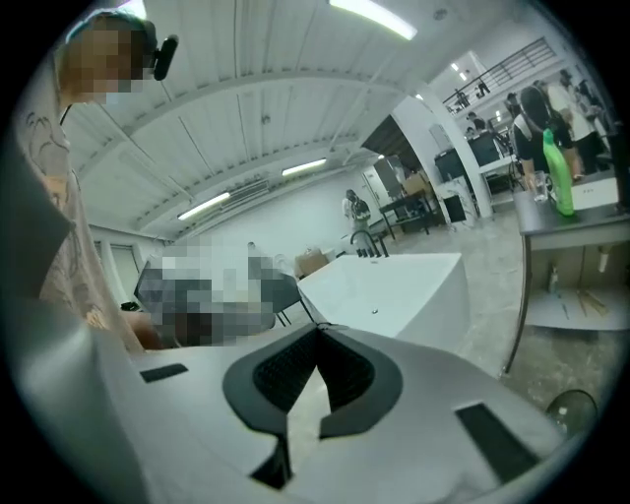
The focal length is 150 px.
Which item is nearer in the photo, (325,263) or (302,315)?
(302,315)

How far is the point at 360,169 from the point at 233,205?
429.3 cm

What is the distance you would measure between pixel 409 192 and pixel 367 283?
3024 mm

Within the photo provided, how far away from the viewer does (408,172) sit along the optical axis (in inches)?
130.61

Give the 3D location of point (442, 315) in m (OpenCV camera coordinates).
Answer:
(0.584, 0.296, 0.527)

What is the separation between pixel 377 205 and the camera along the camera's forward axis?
15.965 feet

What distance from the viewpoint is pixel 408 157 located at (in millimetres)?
3184

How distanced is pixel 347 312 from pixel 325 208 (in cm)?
410.8

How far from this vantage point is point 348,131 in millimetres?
3030

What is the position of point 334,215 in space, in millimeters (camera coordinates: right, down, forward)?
(590, -1129, 4553)

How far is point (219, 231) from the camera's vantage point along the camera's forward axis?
375.1cm

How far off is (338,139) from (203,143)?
115.10 inches

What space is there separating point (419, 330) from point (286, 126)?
3101 millimetres

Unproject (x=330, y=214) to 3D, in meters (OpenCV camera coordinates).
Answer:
(0.464, -1.153, 4.527)

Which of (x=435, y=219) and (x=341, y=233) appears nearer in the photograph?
(x=435, y=219)

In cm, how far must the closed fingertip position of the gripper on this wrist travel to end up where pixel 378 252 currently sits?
129.3

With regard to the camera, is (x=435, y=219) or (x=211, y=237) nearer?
(x=435, y=219)

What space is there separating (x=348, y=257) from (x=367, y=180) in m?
4.100

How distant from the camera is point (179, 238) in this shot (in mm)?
3229

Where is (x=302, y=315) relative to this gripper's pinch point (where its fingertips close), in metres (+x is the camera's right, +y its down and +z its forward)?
(-0.186, 0.930, 2.048)

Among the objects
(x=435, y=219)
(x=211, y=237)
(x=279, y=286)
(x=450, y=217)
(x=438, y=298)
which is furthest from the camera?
(x=211, y=237)

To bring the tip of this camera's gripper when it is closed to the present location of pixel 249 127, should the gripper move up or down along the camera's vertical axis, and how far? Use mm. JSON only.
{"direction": "up", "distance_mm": 1919}

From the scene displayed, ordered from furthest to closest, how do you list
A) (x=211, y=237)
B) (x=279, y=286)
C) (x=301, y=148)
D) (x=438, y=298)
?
(x=211, y=237), (x=301, y=148), (x=279, y=286), (x=438, y=298)

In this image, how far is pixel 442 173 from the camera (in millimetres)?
2213

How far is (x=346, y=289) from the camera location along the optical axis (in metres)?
1.018

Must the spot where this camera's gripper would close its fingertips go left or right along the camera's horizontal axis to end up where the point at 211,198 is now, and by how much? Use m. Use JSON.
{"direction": "left", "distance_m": 2.126}

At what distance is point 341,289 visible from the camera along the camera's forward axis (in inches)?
41.60
